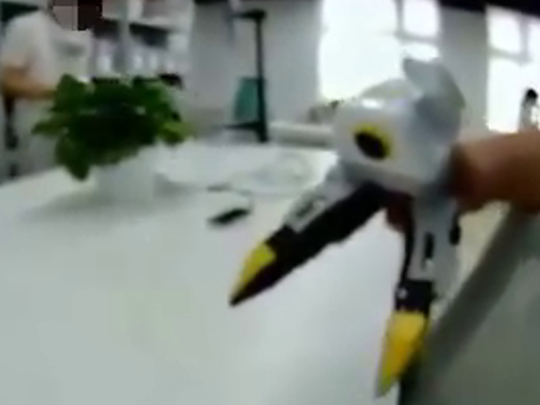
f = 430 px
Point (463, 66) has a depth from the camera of 436.8 cm.
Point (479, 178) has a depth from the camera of 28.8 cm.
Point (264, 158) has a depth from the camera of 164.2 cm.
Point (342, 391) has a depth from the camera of 34.9 cm.
